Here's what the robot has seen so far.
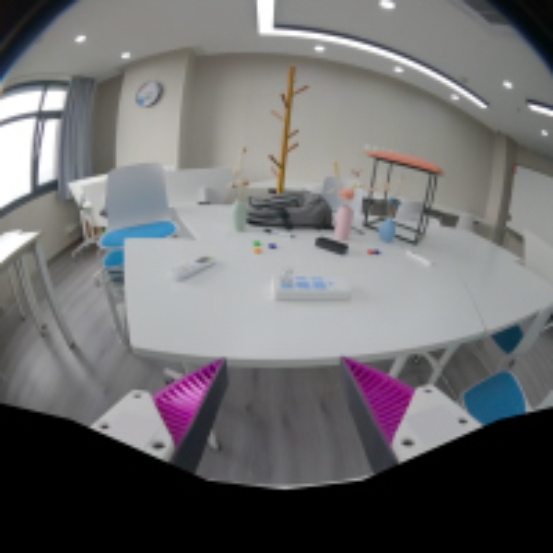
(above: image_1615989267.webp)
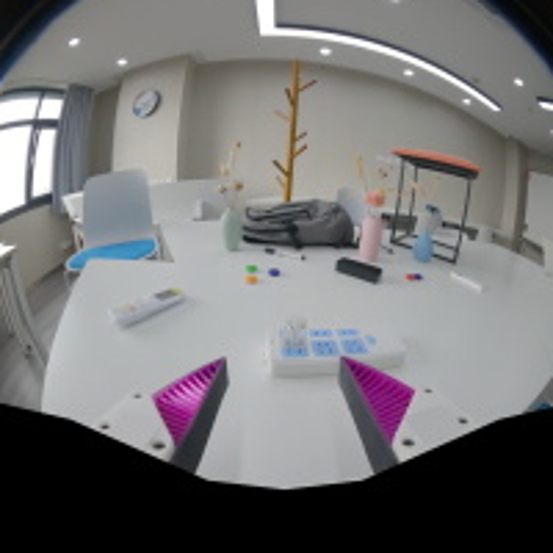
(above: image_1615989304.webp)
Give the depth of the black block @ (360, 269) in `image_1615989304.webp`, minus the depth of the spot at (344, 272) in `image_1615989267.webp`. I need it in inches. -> -6.3
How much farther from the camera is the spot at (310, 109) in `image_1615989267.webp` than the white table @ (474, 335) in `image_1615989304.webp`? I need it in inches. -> 88.8
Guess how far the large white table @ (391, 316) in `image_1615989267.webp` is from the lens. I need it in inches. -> 23.1
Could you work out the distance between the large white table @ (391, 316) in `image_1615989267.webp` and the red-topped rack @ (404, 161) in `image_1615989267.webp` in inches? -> 35.4
